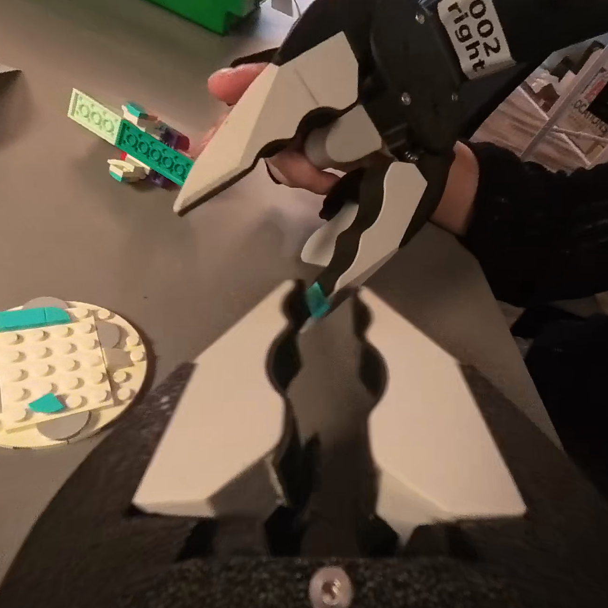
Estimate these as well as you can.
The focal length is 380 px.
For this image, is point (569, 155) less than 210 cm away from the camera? Nope
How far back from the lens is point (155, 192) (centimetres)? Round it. 24
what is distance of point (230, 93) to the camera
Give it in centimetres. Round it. 19
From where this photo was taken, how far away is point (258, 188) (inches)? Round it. 11
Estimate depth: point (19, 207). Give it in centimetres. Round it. 20
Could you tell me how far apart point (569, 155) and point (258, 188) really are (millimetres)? 4422
